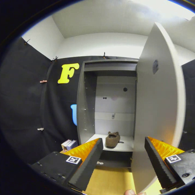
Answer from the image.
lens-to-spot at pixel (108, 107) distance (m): 0.753
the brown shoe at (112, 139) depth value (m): 0.491
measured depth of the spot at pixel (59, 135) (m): 0.989
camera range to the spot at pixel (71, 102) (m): 0.993
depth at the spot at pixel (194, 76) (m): 0.518
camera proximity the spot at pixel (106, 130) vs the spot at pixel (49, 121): spot at pixel (106, 130)
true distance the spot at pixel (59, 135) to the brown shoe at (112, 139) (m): 0.828
